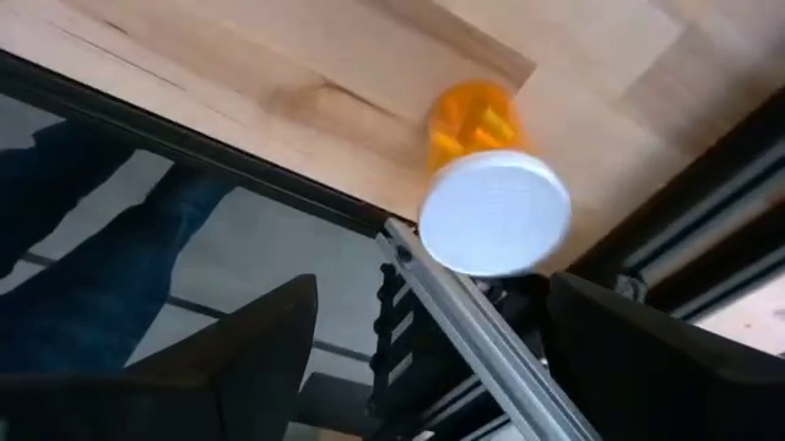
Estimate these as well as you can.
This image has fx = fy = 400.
Q1. What planar nudge makes the fingers point straight at the white cap @ (485,184)?
(A) 13 millimetres to the right; 27 millimetres up (B) 13 millimetres to the right; 27 millimetres down
A1. A

Q2. how far ahead along the gripper direction is the white cap @ (485,184)
I need it in millimeters. Roughly is fine.
A2. 10 millimetres

